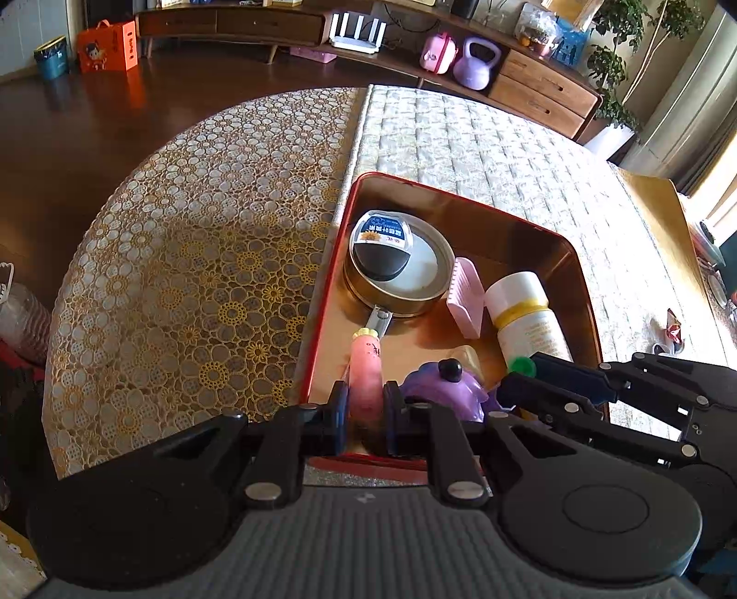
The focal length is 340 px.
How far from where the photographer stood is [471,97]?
141.0 cm

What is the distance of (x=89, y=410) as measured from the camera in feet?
0.541

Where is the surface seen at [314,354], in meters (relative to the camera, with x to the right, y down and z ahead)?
(-0.021, 0.020, 0.146)

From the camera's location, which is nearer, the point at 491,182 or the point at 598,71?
the point at 491,182

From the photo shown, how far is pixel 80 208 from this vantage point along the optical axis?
0.807 m

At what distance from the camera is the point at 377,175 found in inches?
8.93

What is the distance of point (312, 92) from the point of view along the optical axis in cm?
40.2

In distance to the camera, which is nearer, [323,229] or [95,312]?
[95,312]

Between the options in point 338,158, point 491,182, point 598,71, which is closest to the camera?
point 338,158

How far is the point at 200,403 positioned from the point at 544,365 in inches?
8.05

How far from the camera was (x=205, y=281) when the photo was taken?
231 millimetres

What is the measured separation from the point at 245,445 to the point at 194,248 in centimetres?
20.9

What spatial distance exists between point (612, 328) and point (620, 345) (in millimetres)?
21

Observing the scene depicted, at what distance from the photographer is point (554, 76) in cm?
114.8

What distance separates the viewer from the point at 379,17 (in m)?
1.304

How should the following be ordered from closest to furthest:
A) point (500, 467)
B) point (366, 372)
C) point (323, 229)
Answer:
1. point (500, 467)
2. point (366, 372)
3. point (323, 229)

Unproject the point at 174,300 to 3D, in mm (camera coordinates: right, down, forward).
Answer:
(-134, -5, 218)

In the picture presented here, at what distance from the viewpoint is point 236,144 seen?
31.7 cm

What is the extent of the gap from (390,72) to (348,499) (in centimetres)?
203.1

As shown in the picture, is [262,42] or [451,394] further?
[262,42]

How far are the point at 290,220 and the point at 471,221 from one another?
146mm

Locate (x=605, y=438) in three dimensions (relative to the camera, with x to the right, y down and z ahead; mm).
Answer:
(97, 52, 106)

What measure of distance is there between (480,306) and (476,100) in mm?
1665
